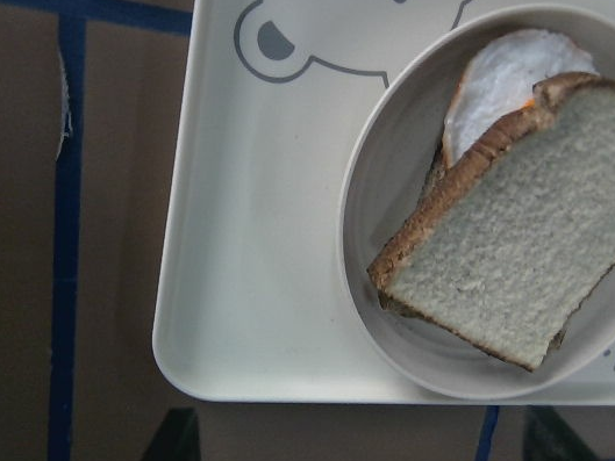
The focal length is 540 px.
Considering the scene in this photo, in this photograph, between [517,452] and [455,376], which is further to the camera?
[517,452]

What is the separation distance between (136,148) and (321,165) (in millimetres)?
83

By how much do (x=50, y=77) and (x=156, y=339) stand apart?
0.390 feet

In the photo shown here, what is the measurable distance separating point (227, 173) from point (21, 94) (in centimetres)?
8.7

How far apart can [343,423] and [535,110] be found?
0.618 ft

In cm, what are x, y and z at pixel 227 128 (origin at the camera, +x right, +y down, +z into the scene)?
(-3.5, -4.5, 23.7)

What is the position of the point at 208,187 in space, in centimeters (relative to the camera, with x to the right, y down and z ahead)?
(-4.4, -1.9, 24.2)

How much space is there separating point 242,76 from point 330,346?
141mm

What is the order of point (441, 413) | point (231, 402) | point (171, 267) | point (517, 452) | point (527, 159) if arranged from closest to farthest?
1. point (527, 159)
2. point (171, 267)
3. point (231, 402)
4. point (441, 413)
5. point (517, 452)

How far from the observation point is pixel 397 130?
25.1 centimetres

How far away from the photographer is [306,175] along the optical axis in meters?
0.253

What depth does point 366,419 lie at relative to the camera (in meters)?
0.299

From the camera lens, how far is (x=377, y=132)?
0.806 feet

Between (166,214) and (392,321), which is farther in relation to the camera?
(392,321)

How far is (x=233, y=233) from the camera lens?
0.821 feet

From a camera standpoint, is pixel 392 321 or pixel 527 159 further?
pixel 392 321

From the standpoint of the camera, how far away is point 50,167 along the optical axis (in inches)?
8.81

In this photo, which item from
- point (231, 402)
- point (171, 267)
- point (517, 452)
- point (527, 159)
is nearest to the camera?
point (527, 159)

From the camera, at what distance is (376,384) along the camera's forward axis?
28.9 centimetres

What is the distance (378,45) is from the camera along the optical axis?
245mm

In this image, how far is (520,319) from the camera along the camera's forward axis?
0.827 ft

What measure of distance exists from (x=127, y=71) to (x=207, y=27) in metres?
0.038

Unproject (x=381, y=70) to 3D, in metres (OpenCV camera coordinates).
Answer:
(0.034, -0.074, 0.249)
